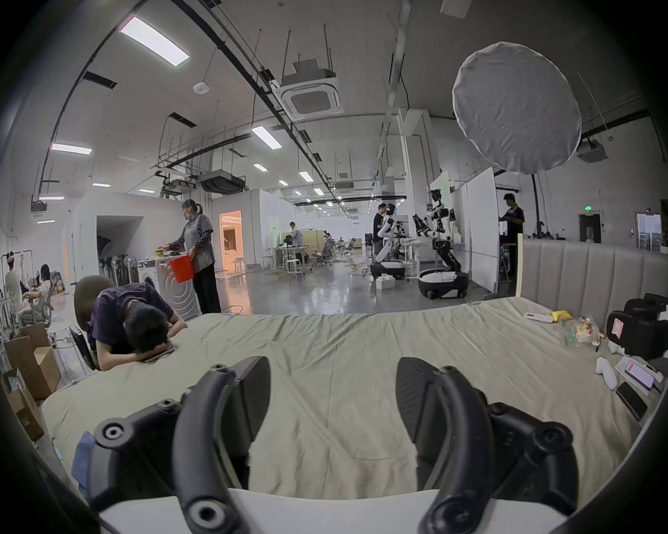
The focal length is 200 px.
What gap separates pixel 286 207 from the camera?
7.642 m

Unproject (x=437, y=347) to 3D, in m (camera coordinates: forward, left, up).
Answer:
(0.607, -0.353, -0.276)

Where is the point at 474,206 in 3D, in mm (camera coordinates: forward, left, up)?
(2729, -2282, 989)

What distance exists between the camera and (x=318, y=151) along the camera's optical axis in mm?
7073

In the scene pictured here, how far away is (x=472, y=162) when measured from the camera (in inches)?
218.99

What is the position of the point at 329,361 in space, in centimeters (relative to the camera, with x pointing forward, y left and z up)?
(60.6, 1.5, -30.0)

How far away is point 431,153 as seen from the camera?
5.198 m

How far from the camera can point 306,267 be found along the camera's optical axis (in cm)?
618.1

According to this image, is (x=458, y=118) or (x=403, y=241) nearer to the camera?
(x=458, y=118)

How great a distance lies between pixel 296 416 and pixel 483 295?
298.3cm

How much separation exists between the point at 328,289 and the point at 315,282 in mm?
662

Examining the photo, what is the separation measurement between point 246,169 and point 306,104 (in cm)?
504.6

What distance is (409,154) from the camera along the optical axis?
212.33 inches

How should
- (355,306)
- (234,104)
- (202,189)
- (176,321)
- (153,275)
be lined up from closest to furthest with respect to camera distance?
1. (176,321)
2. (153,275)
3. (355,306)
4. (234,104)
5. (202,189)

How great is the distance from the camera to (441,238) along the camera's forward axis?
2.459 metres

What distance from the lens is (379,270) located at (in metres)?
3.967

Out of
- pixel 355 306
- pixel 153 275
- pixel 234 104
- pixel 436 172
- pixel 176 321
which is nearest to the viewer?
pixel 176 321

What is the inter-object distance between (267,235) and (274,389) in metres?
7.099

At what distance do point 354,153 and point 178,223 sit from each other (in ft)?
23.354

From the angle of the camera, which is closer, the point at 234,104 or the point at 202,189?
the point at 234,104

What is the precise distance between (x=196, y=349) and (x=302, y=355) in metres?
0.441

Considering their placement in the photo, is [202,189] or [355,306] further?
[202,189]

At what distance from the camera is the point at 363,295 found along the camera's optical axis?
3273 mm
